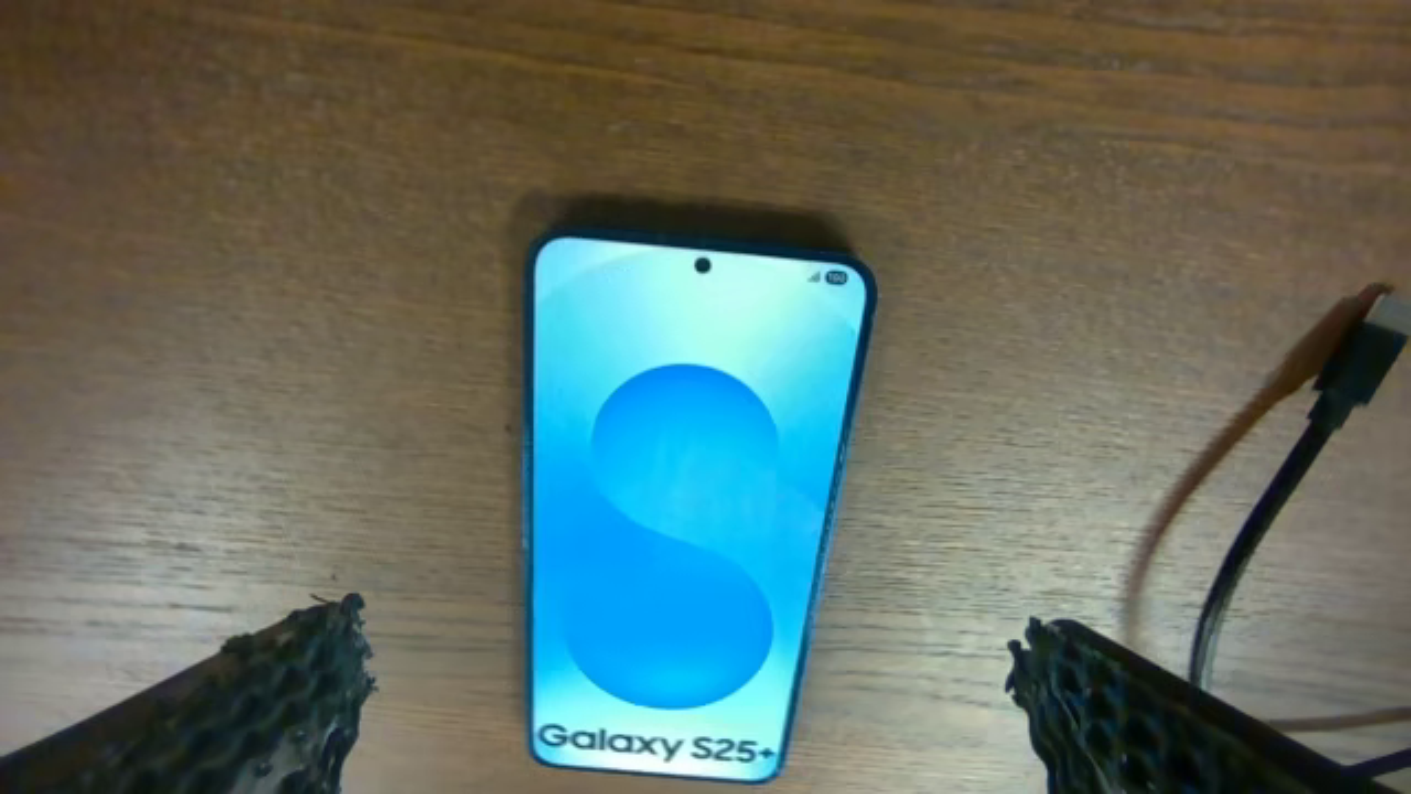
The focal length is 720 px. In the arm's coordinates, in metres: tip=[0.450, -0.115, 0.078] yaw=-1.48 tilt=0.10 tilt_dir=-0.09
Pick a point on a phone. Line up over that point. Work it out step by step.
Phone: at (697, 340)
Spot straight below the gripper: (697, 428)
Gap right in the image ≈ 0.000 m
Gap up in the image ≈ 0.021 m
Image right, in the arm's axes = (cos(yaw), sin(yaw)) = (cos(-1.48), sin(-1.48)) = (0.091, -0.996)
Image up, in the arm's axes = (-sin(yaw), cos(yaw)) = (0.996, 0.091)
Move = gap right · image right + gap up · image up = 0.000 · (0.091, -0.996) + 0.021 · (0.996, 0.091) = (0.021, 0.002) m
Target = tip + move = (0.450, -0.115) + (0.021, 0.002) = (0.471, -0.113) m
Length of the move = √(0.021² + 0.002²) = 0.021 m
Lined up before moving (within 0.02 m)? 0.021 ≥ 0.02, so no
